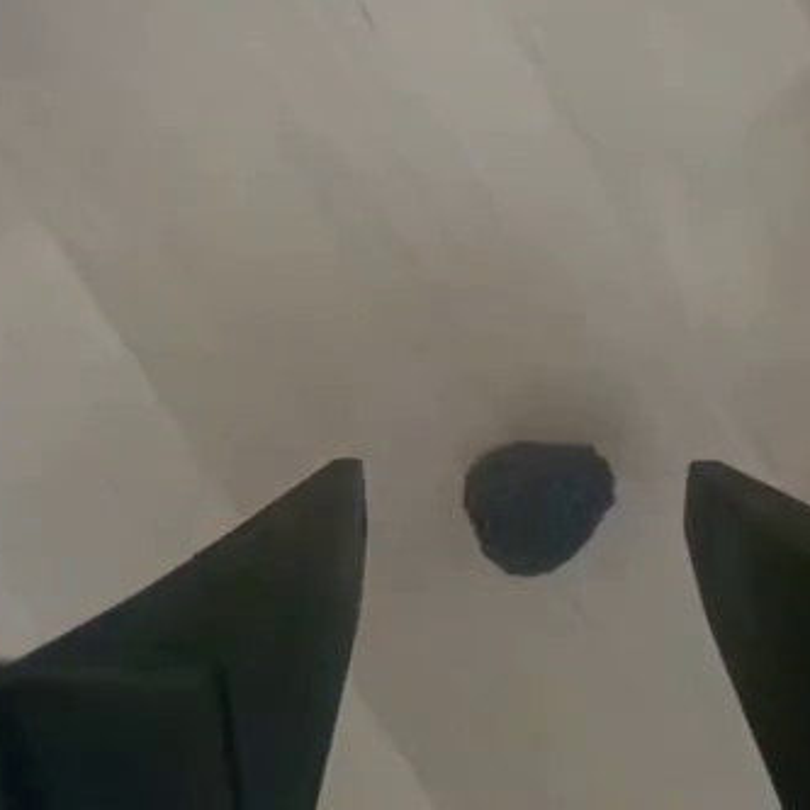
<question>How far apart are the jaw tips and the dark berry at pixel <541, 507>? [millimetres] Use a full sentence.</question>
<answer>The separation between the fingertips and the dark berry at pixel <541, 507> measures 33 millimetres.</answer>
